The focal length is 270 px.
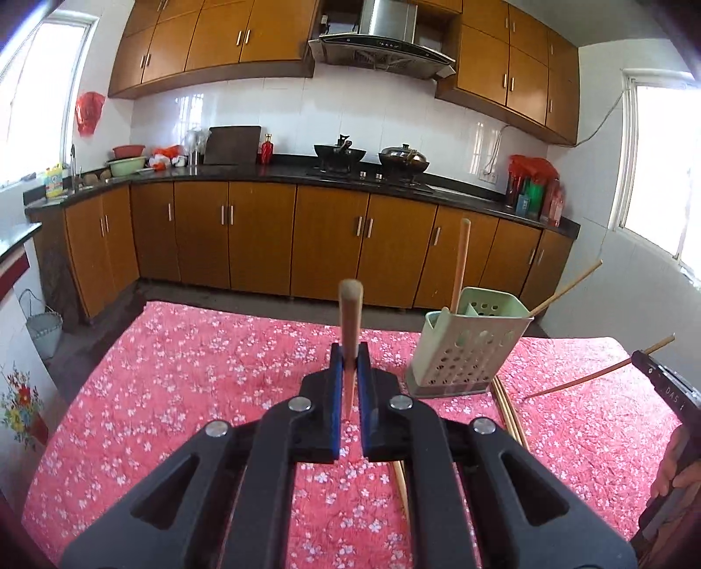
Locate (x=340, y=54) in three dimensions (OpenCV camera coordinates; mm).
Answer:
(-53, -1397, 1179)

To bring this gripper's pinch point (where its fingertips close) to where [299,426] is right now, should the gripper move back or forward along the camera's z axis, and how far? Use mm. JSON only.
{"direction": "back", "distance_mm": 60}

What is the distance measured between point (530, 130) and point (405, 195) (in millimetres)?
1327

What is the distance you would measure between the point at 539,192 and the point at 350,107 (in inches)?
58.67

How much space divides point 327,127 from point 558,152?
6.019ft

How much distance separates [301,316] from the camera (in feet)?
4.889

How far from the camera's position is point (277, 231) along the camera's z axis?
136.0 cm

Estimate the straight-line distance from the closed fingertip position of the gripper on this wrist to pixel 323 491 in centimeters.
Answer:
17.2

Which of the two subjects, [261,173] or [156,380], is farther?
[261,173]

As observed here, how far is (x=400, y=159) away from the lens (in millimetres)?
1363

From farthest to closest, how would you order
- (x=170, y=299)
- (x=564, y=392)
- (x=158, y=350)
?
(x=170, y=299), (x=564, y=392), (x=158, y=350)

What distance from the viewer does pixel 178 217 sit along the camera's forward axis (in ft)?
4.232

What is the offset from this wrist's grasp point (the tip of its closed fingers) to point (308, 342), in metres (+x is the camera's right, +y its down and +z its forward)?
(-0.060, 0.048, 0.261)

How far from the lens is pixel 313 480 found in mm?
207

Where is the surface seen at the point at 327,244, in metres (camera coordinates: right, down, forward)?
(-0.113, -0.219, 1.405)

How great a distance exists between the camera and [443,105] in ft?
4.941

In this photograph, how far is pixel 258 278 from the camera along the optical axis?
4.887 ft

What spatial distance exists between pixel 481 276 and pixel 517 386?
1299 millimetres

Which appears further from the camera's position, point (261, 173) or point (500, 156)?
point (500, 156)

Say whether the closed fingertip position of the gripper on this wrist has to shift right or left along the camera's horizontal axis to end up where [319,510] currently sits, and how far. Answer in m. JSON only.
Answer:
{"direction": "left", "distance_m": 0.026}

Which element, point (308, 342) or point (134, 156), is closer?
point (308, 342)

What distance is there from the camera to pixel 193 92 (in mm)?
1381

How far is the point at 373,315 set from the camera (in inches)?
62.74

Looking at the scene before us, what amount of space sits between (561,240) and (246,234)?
6.524ft

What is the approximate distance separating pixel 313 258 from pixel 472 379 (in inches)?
47.60

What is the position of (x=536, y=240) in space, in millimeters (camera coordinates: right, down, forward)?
(1191, -290, 1394)

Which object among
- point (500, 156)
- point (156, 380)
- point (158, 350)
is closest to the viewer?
point (156, 380)
